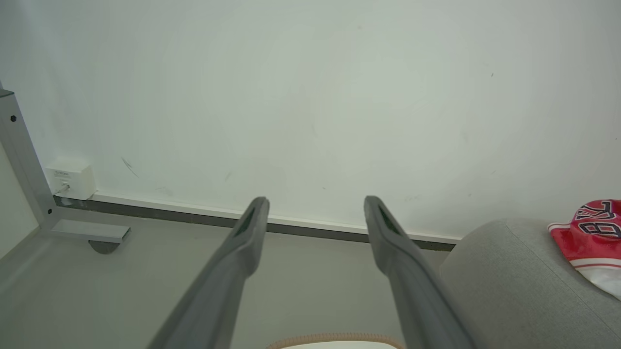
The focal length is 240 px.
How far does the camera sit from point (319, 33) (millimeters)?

494mm

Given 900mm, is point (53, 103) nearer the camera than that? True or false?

true

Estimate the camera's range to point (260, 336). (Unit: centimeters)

51.8cm

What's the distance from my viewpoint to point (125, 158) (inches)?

24.0in

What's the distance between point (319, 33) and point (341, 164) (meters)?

0.323m

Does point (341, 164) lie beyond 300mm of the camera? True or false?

true

